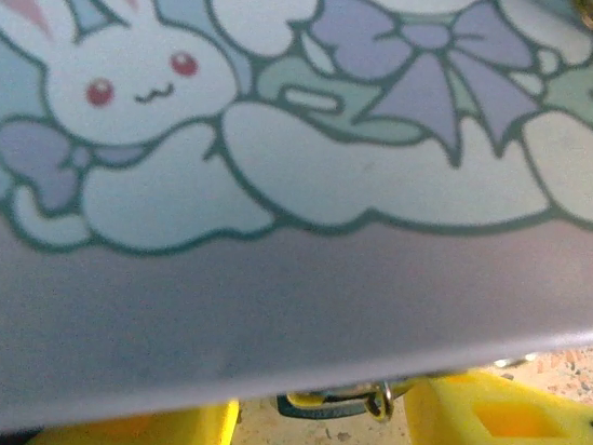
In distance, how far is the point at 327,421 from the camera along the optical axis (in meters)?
0.095

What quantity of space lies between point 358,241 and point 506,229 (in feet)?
0.039

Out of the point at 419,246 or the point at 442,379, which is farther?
the point at 442,379

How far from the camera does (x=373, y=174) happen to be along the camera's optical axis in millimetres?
33

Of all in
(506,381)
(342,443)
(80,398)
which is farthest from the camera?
(342,443)

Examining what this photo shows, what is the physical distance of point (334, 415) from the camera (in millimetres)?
93

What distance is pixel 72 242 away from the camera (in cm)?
3.1

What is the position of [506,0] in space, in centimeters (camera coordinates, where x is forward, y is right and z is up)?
(3.9, 2.0, 2.1)

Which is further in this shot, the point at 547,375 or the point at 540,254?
the point at 547,375

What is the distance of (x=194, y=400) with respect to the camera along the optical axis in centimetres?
3.1

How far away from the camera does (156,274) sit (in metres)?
0.031

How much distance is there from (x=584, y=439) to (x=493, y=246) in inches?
1.78

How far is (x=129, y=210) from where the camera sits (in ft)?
0.106

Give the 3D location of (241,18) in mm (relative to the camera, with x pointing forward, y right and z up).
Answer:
(36, -5, 17)

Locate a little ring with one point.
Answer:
(379, 401)

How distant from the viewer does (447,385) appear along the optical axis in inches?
2.89
